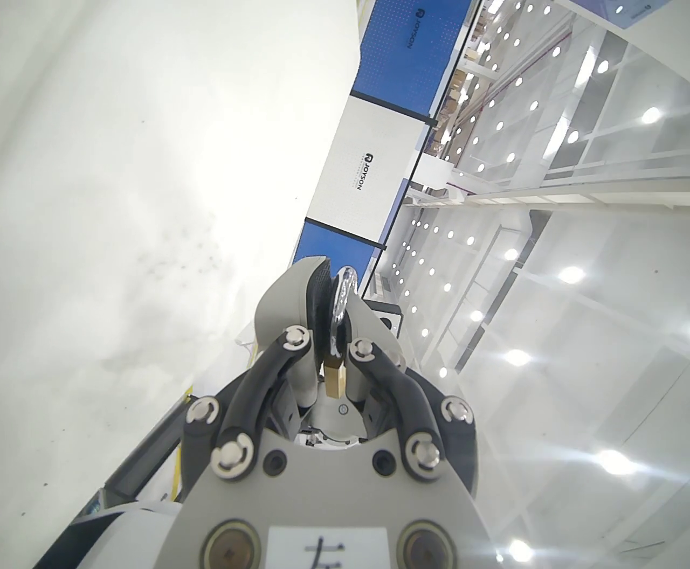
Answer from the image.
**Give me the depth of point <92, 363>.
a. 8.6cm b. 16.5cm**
b. 16.5cm

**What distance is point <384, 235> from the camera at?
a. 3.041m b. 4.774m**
a. 3.041m

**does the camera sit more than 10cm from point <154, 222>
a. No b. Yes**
b. Yes

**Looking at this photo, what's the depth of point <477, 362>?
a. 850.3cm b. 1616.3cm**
a. 850.3cm

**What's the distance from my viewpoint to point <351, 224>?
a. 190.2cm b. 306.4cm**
b. 306.4cm

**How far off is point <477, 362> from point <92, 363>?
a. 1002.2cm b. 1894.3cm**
a. 1002.2cm

